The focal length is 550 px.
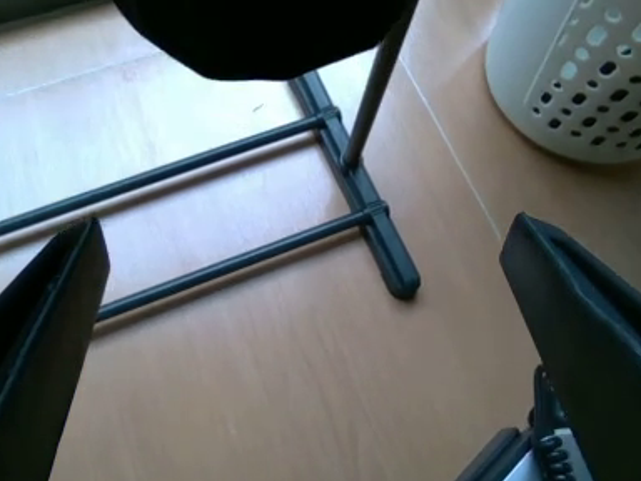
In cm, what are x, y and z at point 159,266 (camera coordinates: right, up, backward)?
(-21.9, -3.5, -72.2)

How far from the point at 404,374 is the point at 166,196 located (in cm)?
40.7

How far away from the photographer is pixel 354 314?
2.417 ft

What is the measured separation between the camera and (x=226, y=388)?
67.7cm

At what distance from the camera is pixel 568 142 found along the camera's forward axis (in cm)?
81.4

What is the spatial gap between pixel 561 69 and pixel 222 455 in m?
0.634

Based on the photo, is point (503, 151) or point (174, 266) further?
point (503, 151)

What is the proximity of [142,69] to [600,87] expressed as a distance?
2.079 feet

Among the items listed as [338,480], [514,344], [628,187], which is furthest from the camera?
[628,187]

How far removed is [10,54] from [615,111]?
86.3 centimetres

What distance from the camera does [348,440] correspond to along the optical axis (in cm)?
67.6

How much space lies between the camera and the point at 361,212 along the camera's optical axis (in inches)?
29.63

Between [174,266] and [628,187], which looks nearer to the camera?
[174,266]

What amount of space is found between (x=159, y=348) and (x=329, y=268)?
0.251 m

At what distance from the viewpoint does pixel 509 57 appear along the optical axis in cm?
80.8

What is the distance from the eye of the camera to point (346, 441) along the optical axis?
0.674 meters

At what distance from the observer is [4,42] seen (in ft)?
2.695

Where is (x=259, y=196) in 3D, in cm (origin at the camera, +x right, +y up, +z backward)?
(-8.9, 6.2, -78.0)

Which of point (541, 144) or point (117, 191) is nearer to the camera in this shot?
point (117, 191)

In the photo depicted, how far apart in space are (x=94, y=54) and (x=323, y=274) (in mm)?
500

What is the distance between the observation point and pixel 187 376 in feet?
2.215

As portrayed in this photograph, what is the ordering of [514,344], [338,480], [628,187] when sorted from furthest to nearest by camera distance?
1. [628,187]
2. [514,344]
3. [338,480]

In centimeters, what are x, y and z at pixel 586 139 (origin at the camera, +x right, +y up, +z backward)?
(36.4, 13.9, -79.5)
